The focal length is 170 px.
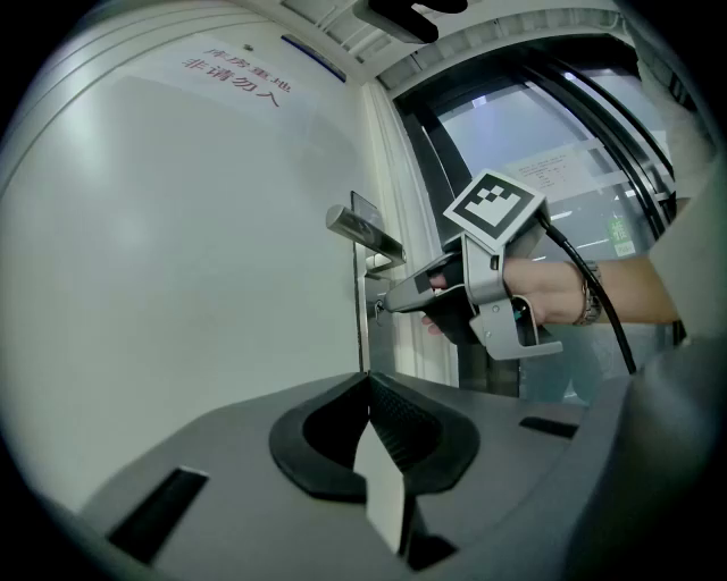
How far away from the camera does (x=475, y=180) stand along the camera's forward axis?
0.12 m

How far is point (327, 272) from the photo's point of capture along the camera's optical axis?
19.9cm

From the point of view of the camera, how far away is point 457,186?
627 mm

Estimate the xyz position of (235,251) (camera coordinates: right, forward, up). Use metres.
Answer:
(-0.110, 0.126, 0.033)

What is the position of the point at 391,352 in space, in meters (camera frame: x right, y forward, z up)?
(0.040, 0.246, -0.094)

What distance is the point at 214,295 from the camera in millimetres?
108

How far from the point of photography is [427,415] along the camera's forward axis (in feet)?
0.20

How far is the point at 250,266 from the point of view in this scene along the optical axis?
0.441 ft

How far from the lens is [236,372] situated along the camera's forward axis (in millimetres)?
108

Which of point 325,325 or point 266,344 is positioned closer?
point 266,344

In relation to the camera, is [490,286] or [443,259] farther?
[443,259]

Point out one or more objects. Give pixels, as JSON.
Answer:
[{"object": "white door", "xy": [192, 237]}]

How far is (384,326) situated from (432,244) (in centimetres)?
23.0

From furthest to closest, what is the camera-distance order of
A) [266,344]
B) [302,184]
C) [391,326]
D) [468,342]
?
[391,326], [302,184], [468,342], [266,344]

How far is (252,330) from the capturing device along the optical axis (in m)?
0.13

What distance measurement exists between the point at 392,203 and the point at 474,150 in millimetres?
717

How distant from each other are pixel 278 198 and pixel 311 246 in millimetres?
67

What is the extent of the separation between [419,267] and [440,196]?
0.44 meters
